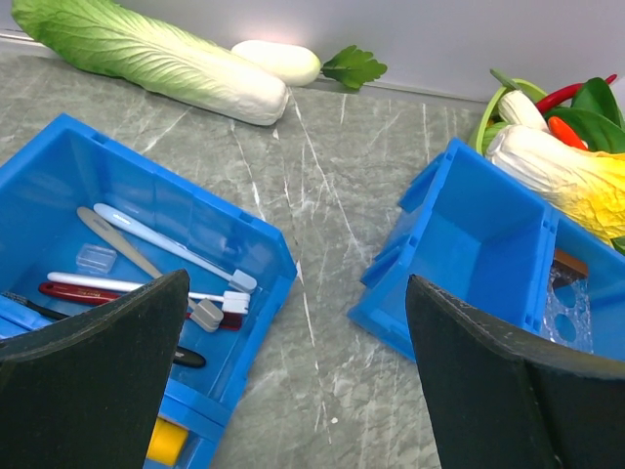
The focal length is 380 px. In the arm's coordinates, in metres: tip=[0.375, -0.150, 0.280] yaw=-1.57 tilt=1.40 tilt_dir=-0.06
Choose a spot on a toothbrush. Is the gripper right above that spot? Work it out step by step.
Toothbrush: at (244, 282)
Where the gripper would land: (213, 379)
Gap right in the image ≈ 0.016 m
Gap up in the image ≈ 0.091 m
Image right, in the arm's axes = (cos(yaw), sin(yaw)) = (cos(-1.57), sin(-1.57)) = (0.001, -1.000)
Image up, in the arm's axes = (-sin(yaw), cos(yaw)) = (1.000, 0.001)
Move = gap right * image right + gap up * image up = 0.016 * (0.001, -1.000) + 0.091 * (1.000, 0.001) = (0.091, -0.016) m
Target = tip + move = (0.375, -0.150) + (0.091, -0.016) = (0.466, -0.166) m
Length of the move = sqrt(0.091^2 + (-0.016)^2) = 0.092 m
Lined up (within 0.02 m)? 0.092 >= 0.02, so no
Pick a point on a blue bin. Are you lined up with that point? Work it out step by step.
Blue bin: at (70, 166)
Where the gripper would land: (213, 379)
Gap right in the image ≈ -0.155 m
Gap up in the image ≈ 0.156 m
Image right, in the arm's axes = (cos(yaw), sin(yaw)) = (cos(-1.57), sin(-1.57)) = (0.001, -1.000)
Image up, in the arm's axes = (-sin(yaw), cos(yaw)) = (1.000, 0.001)
Move = gap right * image right + gap up * image up = -0.155 * (0.001, -1.000) + 0.156 * (1.000, 0.001) = (0.156, 0.155) m
Target = tip + move = (0.375, -0.150) + (0.156, 0.155) = (0.531, 0.005) m
Length of the move = sqrt(0.156^2 + 0.155^2) = 0.220 m
Lined up (within 0.02 m)? 0.220 >= 0.02, so no
